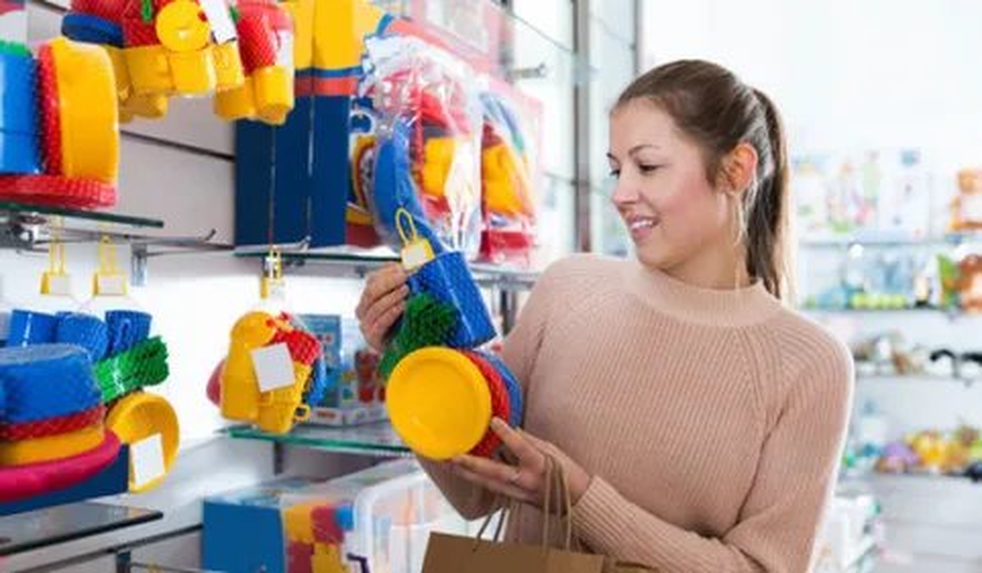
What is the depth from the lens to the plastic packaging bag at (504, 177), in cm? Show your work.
Edge pixels: (507, 102), (508, 262)
True size across the line of sight ≈ 33.6 cm
Size in pixels = √((508 - 507)² + (262 - 102)²) = 160 px
Focal length ≈ 950 px
Distance = focal length · true size / size in pixels = 950 · 33.6 / 160 = 199.5 cm
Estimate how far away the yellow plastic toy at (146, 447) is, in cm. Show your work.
Edge pixels: (141, 390), (141, 492)
True size across the line of sight ≈ 13.3 cm
Size in pixels = 492 - 390 = 102 px
Distance = focal length · true size / size in pixels = 950 · 13.3 / 102 = 123.9 cm
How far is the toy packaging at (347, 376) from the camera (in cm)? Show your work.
Edge pixels: (334, 313), (345, 425)
True size across the line of sight ≈ 22.0 cm
Size in pixels = √((345 - 334)² + (425 - 313)²) = 113 px
Distance = focal length · true size / size in pixels = 950 · 22.0 / 113 = 185.0 cm
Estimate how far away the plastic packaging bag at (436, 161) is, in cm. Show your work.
Edge pixels: (366, 42), (479, 244)
True size across the line of sight ≈ 41.1 cm
Size in pixels = √((479 - 366)² + (244 - 42)²) = 231 px
Distance = focal length · true size / size in pixels = 950 · 41.1 / 231 = 169.0 cm
